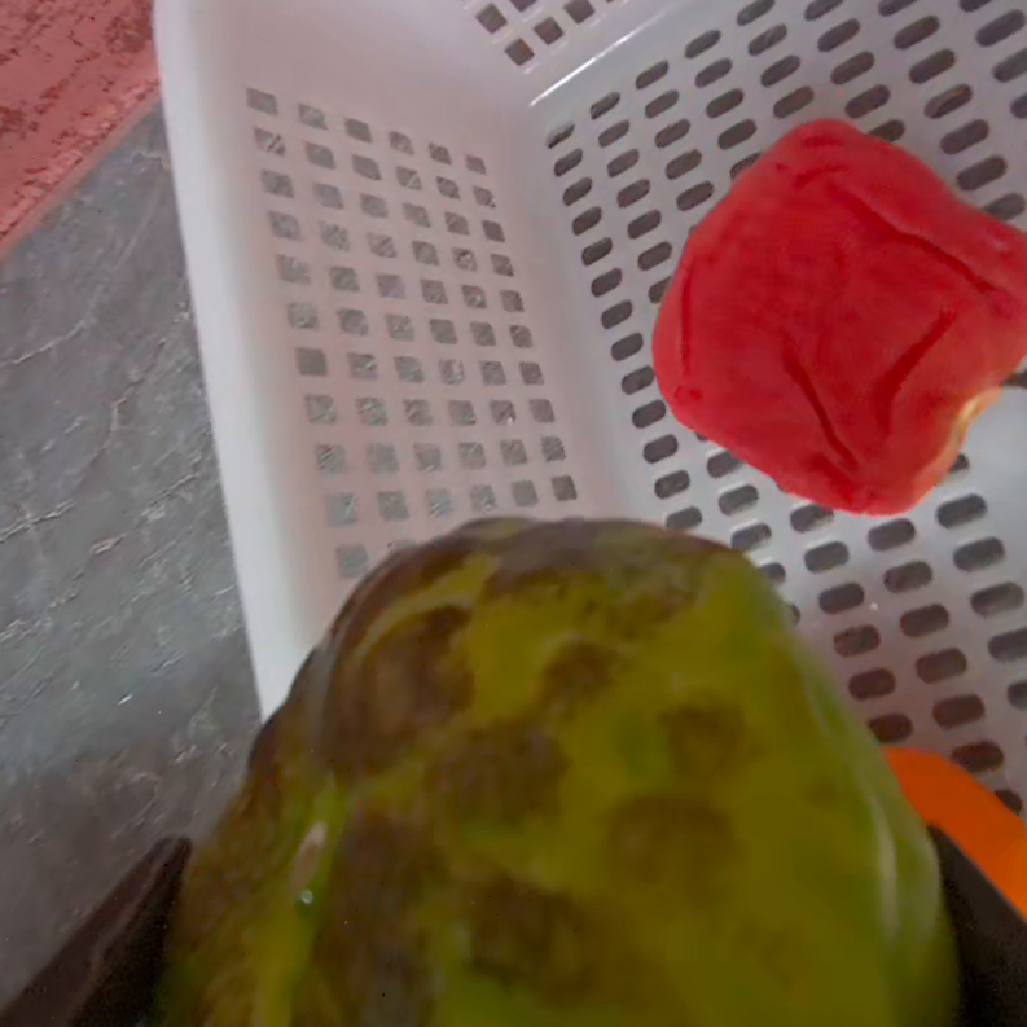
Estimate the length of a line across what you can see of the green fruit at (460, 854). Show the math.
Real size ≈ 6.7 cm
Edges: (194, 854), (935, 854)
Size in pixels = 935 − 194 = 741 px
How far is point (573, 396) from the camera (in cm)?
24.5
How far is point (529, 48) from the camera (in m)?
0.253
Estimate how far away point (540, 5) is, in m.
0.243
